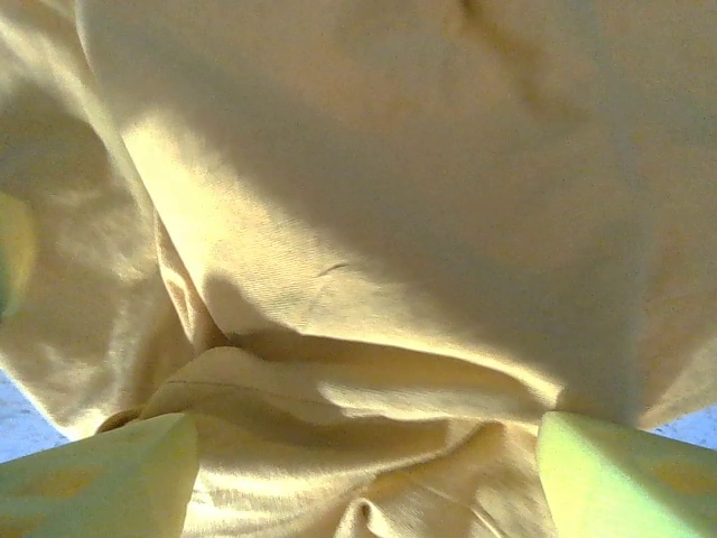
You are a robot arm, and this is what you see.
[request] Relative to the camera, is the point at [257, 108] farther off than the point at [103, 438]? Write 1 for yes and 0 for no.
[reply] 1
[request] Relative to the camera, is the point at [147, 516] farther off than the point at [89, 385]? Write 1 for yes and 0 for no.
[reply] 0
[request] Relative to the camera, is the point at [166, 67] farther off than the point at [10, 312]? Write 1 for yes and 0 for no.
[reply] 0
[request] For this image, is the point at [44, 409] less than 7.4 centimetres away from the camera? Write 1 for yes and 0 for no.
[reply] 0
